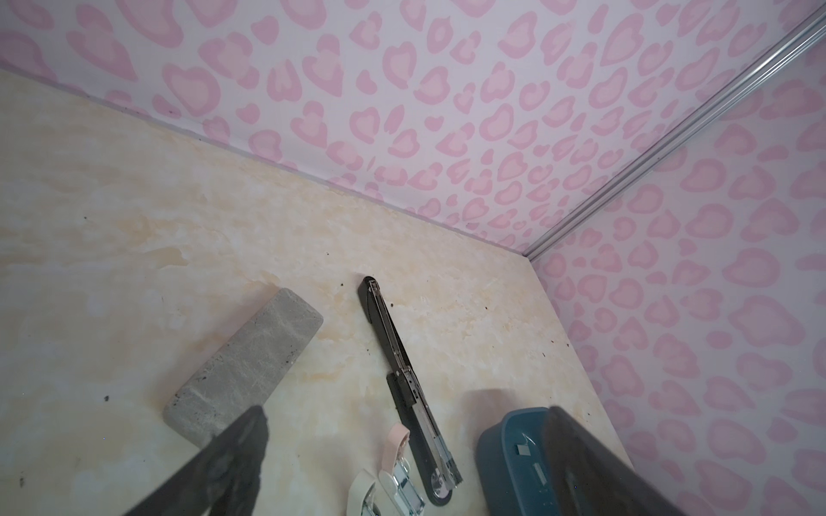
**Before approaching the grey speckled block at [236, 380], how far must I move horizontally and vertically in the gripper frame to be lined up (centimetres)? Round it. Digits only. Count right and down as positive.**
-16, 14

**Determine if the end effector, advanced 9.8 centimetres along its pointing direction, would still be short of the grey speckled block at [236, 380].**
Yes.

